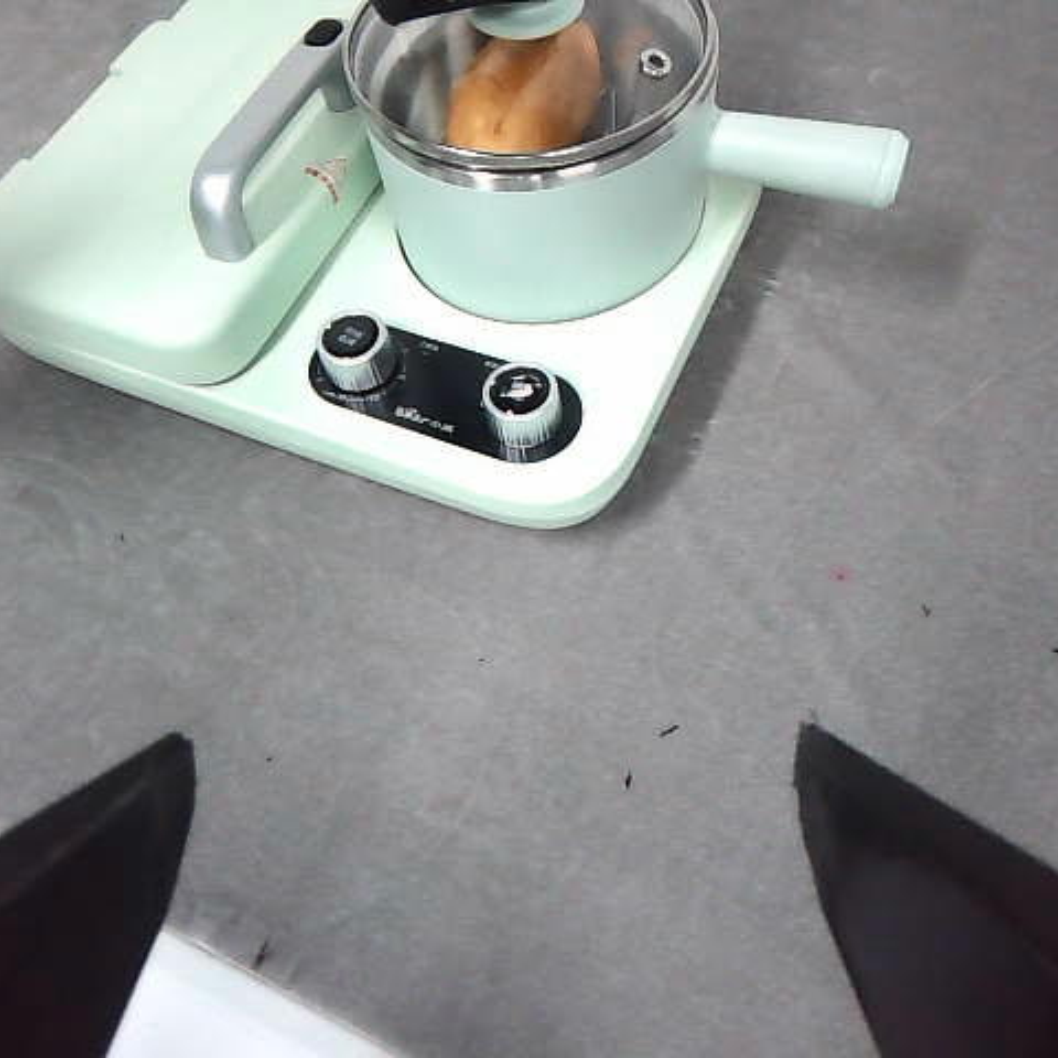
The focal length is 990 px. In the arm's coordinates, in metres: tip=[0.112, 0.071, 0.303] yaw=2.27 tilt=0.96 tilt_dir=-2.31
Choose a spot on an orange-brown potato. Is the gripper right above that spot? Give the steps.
Orange-brown potato: pixel (521, 87)
Spot straight below the gripper: (638, 1039)
Error right in the image ≈ -0.015 m
Error up in the image ≈ 0.349 m
Image right, in the arm's axes = (cos(yaw), sin(yaw)) = (cos(2.27), sin(2.27)) = (-0.644, 0.765)
Image up, in the arm's axes = (-sin(yaw), cos(yaw)) = (-0.765, -0.644)
Move = error right * image right + error up * image up = -0.015 * (-0.644, 0.765) + 0.349 * (-0.765, -0.644) = (-0.257, -0.236) m
Target = tip + move = (0.112, 0.071) + (-0.257, -0.236) = (-0.145, -0.165) m
Distance to move = sqrt((-0.257)^2 + (-0.236)^2) = 0.349 m
Lined up (within 0.02 m)? 0.349 >= 0.02, so no
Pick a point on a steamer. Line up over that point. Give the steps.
Steamer: pixel (543, 221)
Spot straight below the gripper: (638, 1039)
Error right in the image ≈ -0.011 m
Error up in the image ≈ 0.289 m
Image right, in the arm's axes = (cos(yaw), sin(yaw)) = (cos(2.27), sin(2.27)) = (-0.644, 0.765)
Image up, in the arm's axes = (-sin(yaw), cos(yaw)) = (-0.765, -0.644)
Move = error right * image right + error up * image up = -0.011 * (-0.644, 0.765) + 0.289 * (-0.765, -0.644) = (-0.214, -0.195) m
Target = tip + move = (0.112, 0.071) + (-0.214, -0.195) = (-0.102, -0.124) m
Distance to move = sqrt((-0.214)^2 + (-0.195)^2) = 0.290 m
Lined up before the move (within 0.02 m)? 0.290 >= 0.02, so no
